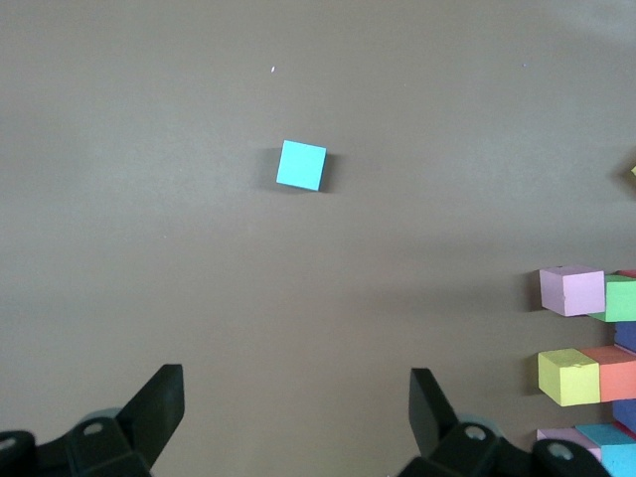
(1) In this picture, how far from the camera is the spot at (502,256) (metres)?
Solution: 0.609
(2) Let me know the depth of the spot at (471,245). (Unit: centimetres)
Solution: 60.6
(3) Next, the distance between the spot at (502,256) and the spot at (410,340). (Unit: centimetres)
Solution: 19.7
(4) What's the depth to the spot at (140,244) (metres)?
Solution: 0.605
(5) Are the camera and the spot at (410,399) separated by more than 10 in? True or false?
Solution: False.
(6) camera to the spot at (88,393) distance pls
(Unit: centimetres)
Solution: 63.0
